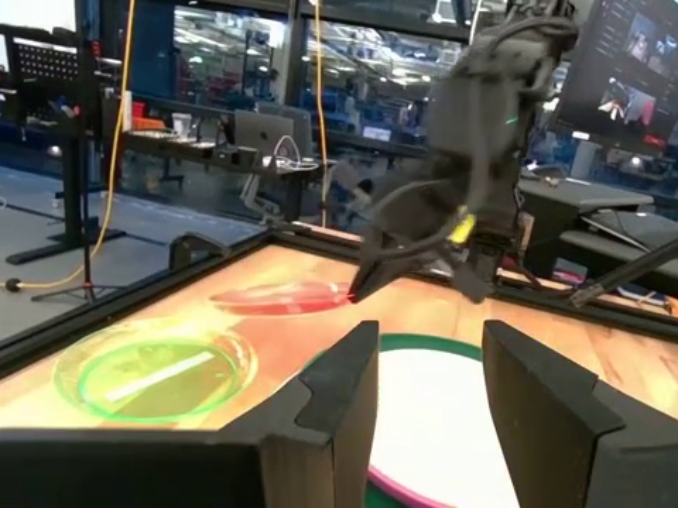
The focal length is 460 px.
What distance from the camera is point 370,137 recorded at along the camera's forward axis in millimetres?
3428

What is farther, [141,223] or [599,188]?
[141,223]

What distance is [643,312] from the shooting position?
65.5 centimetres

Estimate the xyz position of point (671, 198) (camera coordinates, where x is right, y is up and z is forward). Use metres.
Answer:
(2.421, 0.409, 3.077)

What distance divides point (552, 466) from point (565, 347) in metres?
0.550

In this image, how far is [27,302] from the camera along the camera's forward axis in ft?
6.635

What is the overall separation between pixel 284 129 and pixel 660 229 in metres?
1.609

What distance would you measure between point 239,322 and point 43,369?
0.576ft

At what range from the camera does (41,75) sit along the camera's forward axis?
1.900 metres

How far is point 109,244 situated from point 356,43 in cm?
211.1

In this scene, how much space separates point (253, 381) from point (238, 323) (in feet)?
0.357

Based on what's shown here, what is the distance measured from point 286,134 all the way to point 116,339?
71.49 inches

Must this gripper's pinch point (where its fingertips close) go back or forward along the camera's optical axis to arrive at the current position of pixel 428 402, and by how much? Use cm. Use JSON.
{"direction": "forward", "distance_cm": 25.8}

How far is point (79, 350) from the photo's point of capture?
1.359 feet

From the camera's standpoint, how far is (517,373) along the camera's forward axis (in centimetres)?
8.0

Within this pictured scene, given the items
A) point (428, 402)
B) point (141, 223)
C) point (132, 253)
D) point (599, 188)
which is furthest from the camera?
point (141, 223)

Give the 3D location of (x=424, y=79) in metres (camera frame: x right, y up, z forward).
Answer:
(0.619, 1.257, 3.254)

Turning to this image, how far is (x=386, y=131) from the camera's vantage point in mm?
3391

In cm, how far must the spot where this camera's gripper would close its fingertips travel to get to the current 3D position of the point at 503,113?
25.2

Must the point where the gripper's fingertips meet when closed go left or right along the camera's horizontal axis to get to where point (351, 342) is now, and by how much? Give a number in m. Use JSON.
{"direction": "left", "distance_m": 0.019}

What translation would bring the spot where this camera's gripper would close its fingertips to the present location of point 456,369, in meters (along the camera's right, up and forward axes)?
(0.085, -0.083, 0.294)

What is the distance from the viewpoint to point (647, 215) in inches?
42.79

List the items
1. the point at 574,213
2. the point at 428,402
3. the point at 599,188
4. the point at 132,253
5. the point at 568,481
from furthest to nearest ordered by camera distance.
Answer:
the point at 132,253, the point at 599,188, the point at 574,213, the point at 428,402, the point at 568,481

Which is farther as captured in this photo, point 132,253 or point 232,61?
point 232,61

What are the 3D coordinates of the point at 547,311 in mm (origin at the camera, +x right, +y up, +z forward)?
(311, -85, 653)

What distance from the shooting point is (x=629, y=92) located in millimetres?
992

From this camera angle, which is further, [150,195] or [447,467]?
[150,195]
